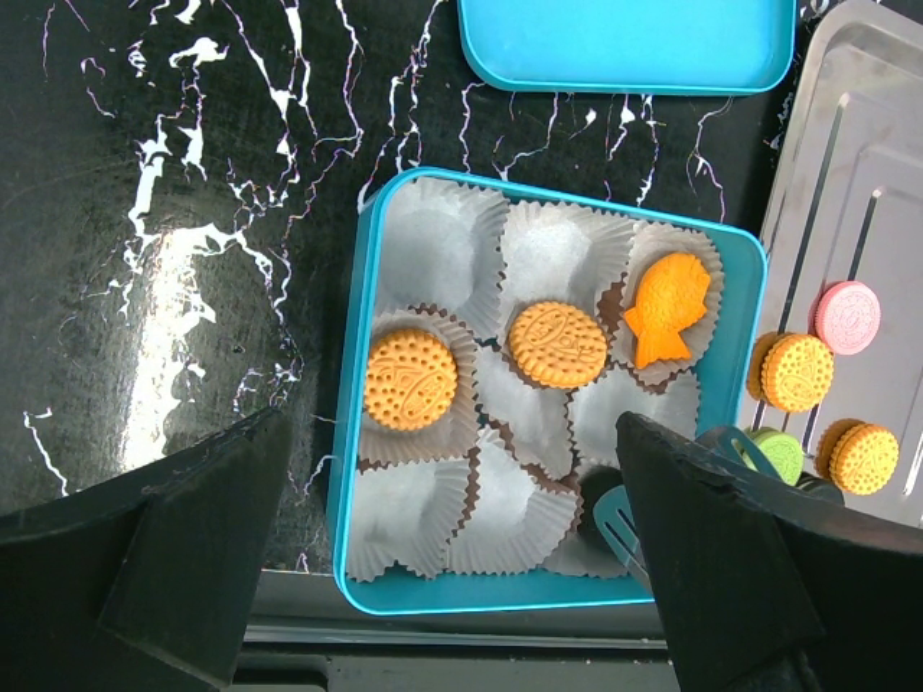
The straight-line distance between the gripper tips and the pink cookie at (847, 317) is 31 centimeters.
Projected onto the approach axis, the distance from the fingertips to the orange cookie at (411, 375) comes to 8 centimeters.
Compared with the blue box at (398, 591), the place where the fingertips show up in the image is higher.
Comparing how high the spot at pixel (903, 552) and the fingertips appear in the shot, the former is lower.
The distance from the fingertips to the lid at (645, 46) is 24 centimeters.
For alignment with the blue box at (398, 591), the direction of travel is left.
